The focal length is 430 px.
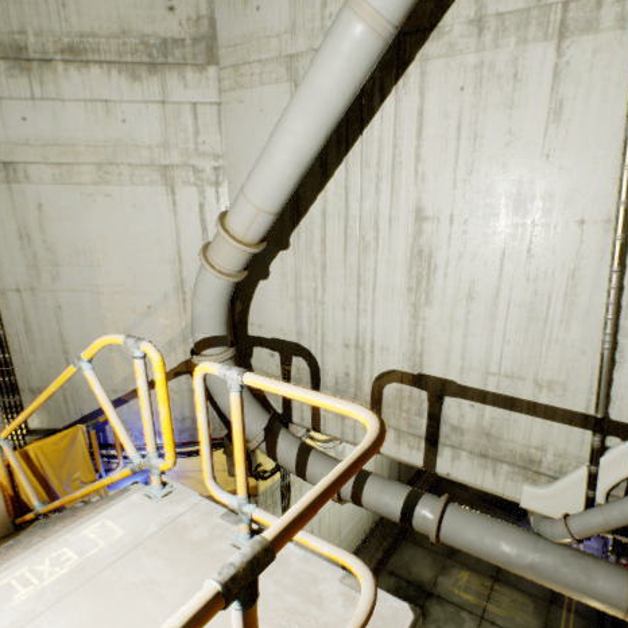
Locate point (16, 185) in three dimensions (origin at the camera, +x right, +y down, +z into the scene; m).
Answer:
(-4.32, -1.85, 6.76)

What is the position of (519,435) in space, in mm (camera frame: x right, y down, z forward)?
(2430, 1443, 4846)

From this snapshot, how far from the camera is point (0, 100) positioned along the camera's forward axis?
6483mm

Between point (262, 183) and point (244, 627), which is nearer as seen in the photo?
point (244, 627)

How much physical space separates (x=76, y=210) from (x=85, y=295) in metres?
1.30

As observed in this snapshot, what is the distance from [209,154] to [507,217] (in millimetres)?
4335

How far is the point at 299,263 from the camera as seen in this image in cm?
622

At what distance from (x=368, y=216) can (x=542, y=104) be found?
2137 mm

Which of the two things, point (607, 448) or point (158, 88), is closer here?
point (607, 448)

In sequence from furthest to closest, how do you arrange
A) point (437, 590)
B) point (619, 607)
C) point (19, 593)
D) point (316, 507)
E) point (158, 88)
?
1. point (437, 590)
2. point (158, 88)
3. point (619, 607)
4. point (19, 593)
5. point (316, 507)

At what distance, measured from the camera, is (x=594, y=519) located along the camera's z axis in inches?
165

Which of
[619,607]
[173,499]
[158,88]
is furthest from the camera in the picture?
[158,88]

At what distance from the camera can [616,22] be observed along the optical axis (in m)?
3.69

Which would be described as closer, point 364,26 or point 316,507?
point 316,507

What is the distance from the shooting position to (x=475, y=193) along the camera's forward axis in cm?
463

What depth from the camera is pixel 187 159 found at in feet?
21.8

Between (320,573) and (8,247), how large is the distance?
6875 millimetres

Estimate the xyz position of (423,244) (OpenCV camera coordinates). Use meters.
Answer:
(1.31, -0.81, 5.08)

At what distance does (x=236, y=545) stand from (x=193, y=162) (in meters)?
5.44

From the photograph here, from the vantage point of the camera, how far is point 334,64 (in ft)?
12.9

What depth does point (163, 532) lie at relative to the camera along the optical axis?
124 inches

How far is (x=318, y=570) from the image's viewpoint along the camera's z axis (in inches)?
109

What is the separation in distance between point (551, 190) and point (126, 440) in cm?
457
